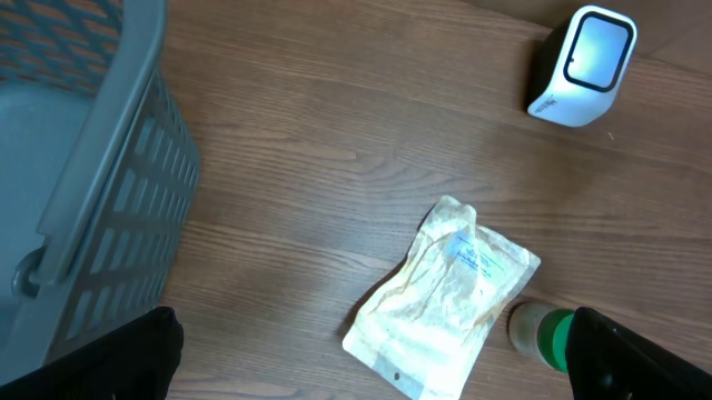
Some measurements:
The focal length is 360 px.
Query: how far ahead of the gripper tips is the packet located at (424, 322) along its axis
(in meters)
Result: 0.239 meters.
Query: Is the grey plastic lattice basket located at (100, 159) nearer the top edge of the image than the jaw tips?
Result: Yes.
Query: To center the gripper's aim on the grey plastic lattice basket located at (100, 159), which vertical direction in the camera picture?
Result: Up.
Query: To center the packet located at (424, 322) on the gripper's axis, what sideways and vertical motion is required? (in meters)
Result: 0.076 meters right and 0.235 meters down.
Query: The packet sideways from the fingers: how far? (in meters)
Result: 0.076 meters right.
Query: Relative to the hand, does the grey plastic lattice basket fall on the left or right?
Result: Left.
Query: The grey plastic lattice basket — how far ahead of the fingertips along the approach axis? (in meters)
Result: 0.081 meters.
